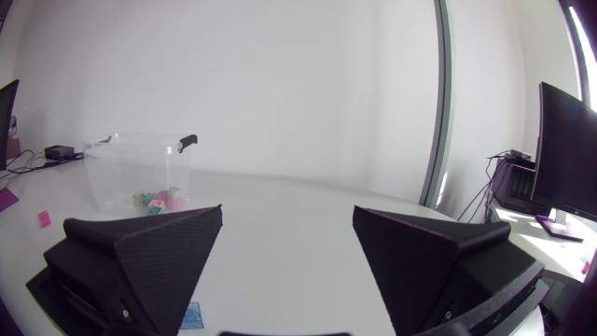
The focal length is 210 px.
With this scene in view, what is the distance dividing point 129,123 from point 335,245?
933mm

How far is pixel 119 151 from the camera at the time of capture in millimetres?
315

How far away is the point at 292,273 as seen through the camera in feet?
1.022

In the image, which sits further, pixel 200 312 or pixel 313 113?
pixel 313 113

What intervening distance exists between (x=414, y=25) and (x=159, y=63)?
3.698ft

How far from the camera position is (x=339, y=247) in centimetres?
39.3

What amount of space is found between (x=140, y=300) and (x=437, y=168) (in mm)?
780

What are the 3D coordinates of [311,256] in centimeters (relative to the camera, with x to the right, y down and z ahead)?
(3.9, 18.4, 36.4)

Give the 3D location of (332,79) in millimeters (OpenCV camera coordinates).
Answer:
(160, -292, 753)

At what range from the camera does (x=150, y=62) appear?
2.258 feet

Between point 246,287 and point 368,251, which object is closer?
point 368,251

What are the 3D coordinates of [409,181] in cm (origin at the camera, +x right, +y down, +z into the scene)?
(55.1, 11.1, 86.2)

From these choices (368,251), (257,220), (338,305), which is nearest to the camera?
(368,251)

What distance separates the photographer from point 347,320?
8.48 inches

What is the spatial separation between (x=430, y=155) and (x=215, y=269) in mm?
720

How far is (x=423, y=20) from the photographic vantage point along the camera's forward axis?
0.701 metres

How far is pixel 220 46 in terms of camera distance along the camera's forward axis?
2.300ft

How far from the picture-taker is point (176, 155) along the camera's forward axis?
391 millimetres

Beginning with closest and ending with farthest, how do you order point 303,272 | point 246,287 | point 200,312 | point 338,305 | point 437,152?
point 200,312
point 338,305
point 246,287
point 303,272
point 437,152

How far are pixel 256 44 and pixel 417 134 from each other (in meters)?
0.771

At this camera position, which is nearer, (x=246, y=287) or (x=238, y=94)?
(x=246, y=287)

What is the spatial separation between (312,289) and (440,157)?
1.975ft

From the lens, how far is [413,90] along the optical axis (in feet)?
2.538
